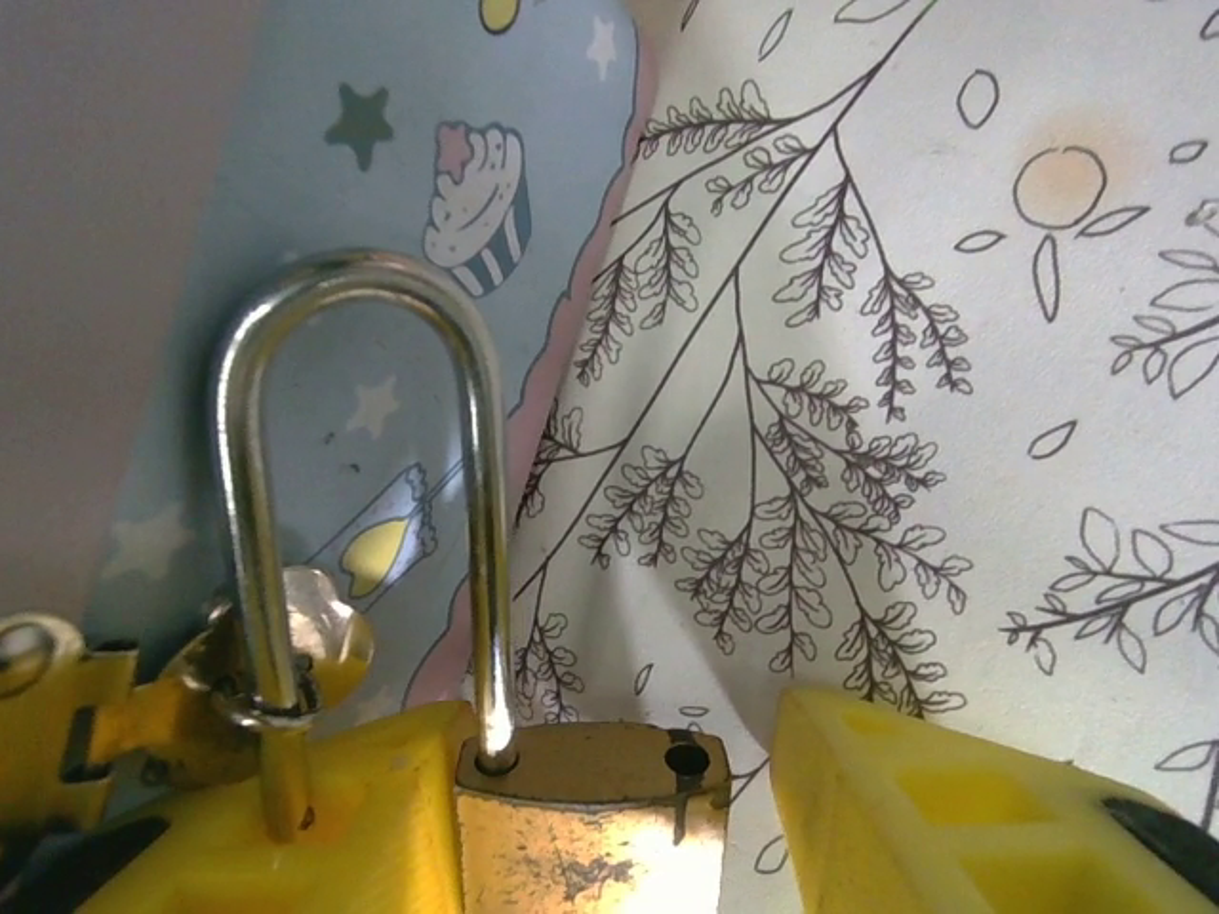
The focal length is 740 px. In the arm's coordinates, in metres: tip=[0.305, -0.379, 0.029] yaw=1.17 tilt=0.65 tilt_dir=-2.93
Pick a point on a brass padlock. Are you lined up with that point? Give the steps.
Brass padlock: pixel (572, 823)
Going straight down, the gripper lands at: (630, 729)
Gap right in the image ≈ 0.001 m
Gap up in the image ≈ -0.005 m
Image right, in the arm's axes = (cos(yaw), sin(yaw)) = (cos(1.17), sin(1.17)) = (0.390, 0.921)
Image up, in the arm's axes = (-sin(yaw), cos(yaw)) = (-0.921, 0.390)
Move = gap right * image right + gap up * image up = 0.001 * (0.390, 0.921) + (-0.005) * (-0.921, 0.390) = (0.005, -0.001) m
Target = tip + move = (0.305, -0.379) + (0.005, -0.001) = (0.310, -0.380) m
Length of the move = sqrt(0.005^2 + (-0.001)^2) = 0.005 m
Lined up (within 0.02 m)? 0.005 < 0.02, so yes
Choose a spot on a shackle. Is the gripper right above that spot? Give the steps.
Shackle: pixel (353, 286)
Going straight down, the gripper lands at: (630, 729)
Gap right in the image ≈ -0.007 m
Gap up in the image ≈ 0.047 m
Image right, in the arm's axes = (cos(yaw), sin(yaw)) = (cos(1.17), sin(1.17)) = (0.390, 0.921)
Image up, in the arm's axes = (-sin(yaw), cos(yaw)) = (-0.921, 0.390)
Move = gap right * image right + gap up * image up = -0.007 * (0.390, 0.921) + 0.047 * (-0.921, 0.390) = (-0.046, 0.012) m
Target = tip + move = (0.305, -0.379) + (-0.046, 0.012) = (0.259, -0.367) m
Length of the move = sqrt((-0.046)^2 + 0.012^2) = 0.048 m
Lined up (within 0.02 m)? 0.048 >= 0.02, so no
